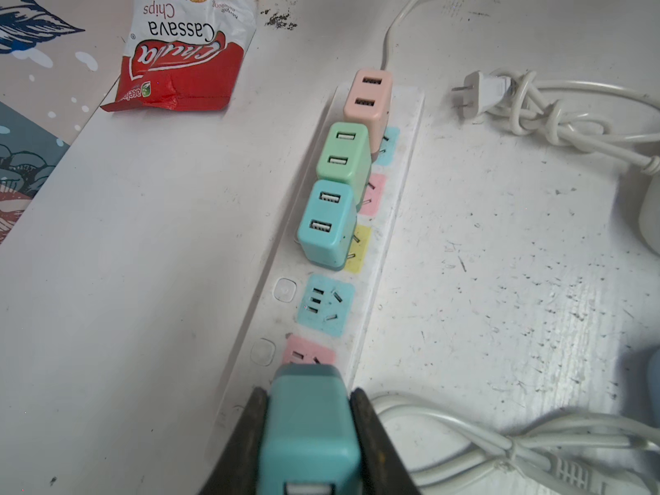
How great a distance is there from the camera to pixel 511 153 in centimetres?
23.6

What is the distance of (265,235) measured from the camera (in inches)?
9.95

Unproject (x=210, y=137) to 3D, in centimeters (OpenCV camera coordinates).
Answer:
(-13.7, -11.8, 30.5)

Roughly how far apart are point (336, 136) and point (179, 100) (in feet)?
0.803

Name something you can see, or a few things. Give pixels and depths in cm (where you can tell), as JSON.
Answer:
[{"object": "teal plug", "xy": [309, 429], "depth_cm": 7.1}, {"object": "white power strip", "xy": [398, 192], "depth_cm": 21.2}, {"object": "free blue socket", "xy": [325, 306], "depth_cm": 19.3}, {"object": "pink socket", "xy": [309, 353], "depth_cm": 18.5}, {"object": "loose two-pin cord plug", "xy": [479, 94]}]

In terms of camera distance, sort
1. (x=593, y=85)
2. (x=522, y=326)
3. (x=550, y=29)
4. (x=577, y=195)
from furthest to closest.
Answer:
(x=550, y=29) → (x=593, y=85) → (x=577, y=195) → (x=522, y=326)

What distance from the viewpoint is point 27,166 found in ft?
1.146

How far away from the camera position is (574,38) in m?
0.259

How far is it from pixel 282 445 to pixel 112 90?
50.4 cm

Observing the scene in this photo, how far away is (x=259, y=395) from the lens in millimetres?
86

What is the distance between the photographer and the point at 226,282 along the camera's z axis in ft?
0.803

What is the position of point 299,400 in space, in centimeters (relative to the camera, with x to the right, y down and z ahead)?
(-0.9, 4.2, 8.2)

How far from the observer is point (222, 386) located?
0.216 meters

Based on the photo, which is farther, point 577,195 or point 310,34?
point 310,34

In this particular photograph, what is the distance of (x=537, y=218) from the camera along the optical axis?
0.217m

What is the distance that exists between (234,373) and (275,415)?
131 mm

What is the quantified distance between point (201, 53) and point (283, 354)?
12.99 inches

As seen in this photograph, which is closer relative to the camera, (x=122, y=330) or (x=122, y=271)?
(x=122, y=330)
